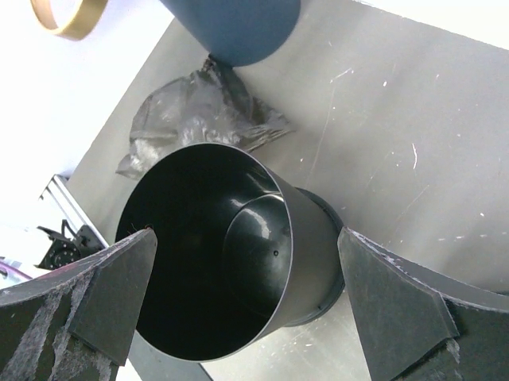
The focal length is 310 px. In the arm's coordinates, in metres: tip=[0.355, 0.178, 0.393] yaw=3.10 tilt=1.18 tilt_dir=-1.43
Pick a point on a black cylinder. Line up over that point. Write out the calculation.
Black cylinder: pixel (246, 265)
Where the gripper would land: (347, 265)
Error right in the image ≈ -0.167 m
Error up in the image ≈ 0.001 m
Image right, in the arm's axes = (cos(yaw), sin(yaw)) = (cos(3.10), sin(3.10)) = (-0.999, 0.042)
Image up, in the arm's axes = (-sin(yaw), cos(yaw)) = (-0.042, -0.999)
Move = error right × image right + error up × image up = -0.167 × (-0.999, 0.042) + 0.001 × (-0.042, -0.999) = (0.167, -0.008) m
New position = tip + move = (0.355, 0.178) + (0.167, -0.008) = (0.522, 0.170) m
Distance to move = √(0.167² + (-0.008)²) = 0.167 m
Already lined up (within 0.02 m)? 0.167 ≥ 0.02, so no
